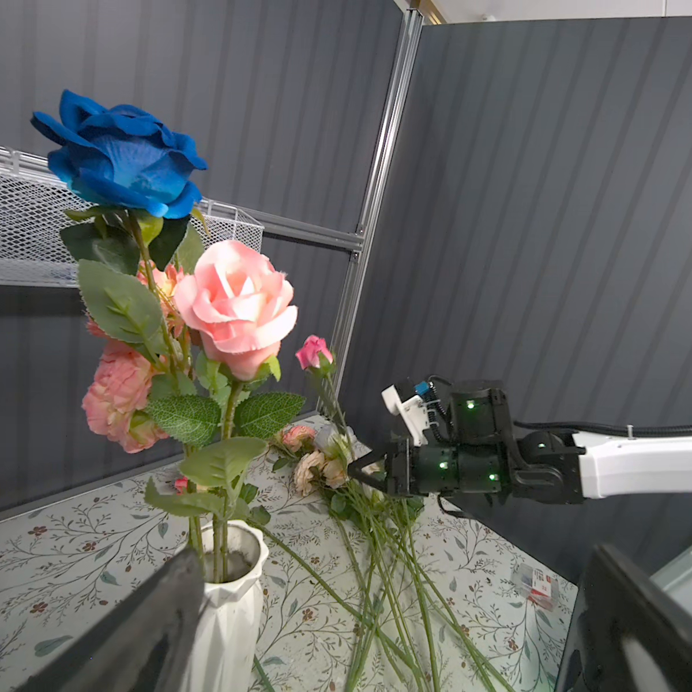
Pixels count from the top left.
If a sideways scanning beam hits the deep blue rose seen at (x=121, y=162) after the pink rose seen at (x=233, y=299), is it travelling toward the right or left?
Left.
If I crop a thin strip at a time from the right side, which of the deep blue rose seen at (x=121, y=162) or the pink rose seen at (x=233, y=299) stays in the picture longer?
The deep blue rose.
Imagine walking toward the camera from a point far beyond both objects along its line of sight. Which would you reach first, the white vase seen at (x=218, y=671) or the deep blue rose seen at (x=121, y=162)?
The white vase.
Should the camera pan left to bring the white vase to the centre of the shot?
Yes.
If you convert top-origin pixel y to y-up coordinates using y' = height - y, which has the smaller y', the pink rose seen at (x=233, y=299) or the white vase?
The white vase.
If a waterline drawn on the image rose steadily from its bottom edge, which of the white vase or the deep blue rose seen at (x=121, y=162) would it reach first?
The white vase.
